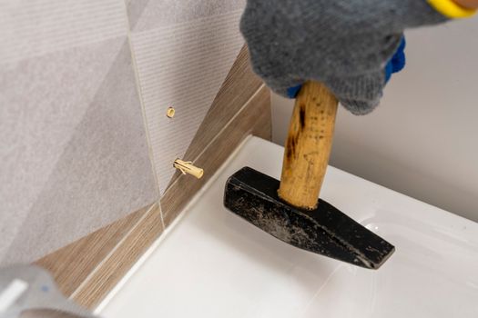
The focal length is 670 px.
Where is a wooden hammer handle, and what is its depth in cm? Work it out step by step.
Pixel: (308, 145)
Endpoints: (297, 206), (319, 83)
Size in the image = √((319 − 297)² + (206 − 83)²) = 125 px
True size ≈ 7.8 cm
Distance from the camera = focal length × true size / size in the image = 670 × 7.8 / 125 = 41.8 cm
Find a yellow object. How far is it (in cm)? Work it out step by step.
Pixel: (188, 168)
Endpoints: (174, 162), (202, 174)
Size in the image = √((202 − 174)² + (174 − 162)²) = 30 px
True size ≈ 2.1 cm
Distance from the camera = focal length × true size / size in the image = 670 × 2.1 / 30 = 46.9 cm
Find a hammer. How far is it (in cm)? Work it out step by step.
Pixel: (304, 188)
Endpoints: (297, 97), (331, 257)
Size in the image = √((331 − 297)² + (257 − 97)²) = 164 px
True size ≈ 10.8 cm
Distance from the camera = focal length × true size / size in the image = 670 × 10.8 / 164 = 44.1 cm
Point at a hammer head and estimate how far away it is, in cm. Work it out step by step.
Pixel: (302, 223)
Endpoints: (226, 185), (386, 258)
Size in the image = √((386 − 226)² + (258 − 185)²) = 176 px
True size ≈ 11.7 cm
Distance from the camera = focal length × true size / size in the image = 670 × 11.7 / 176 = 44.5 cm
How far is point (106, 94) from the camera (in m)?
0.386
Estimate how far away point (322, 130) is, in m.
0.409
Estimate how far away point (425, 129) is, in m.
0.503
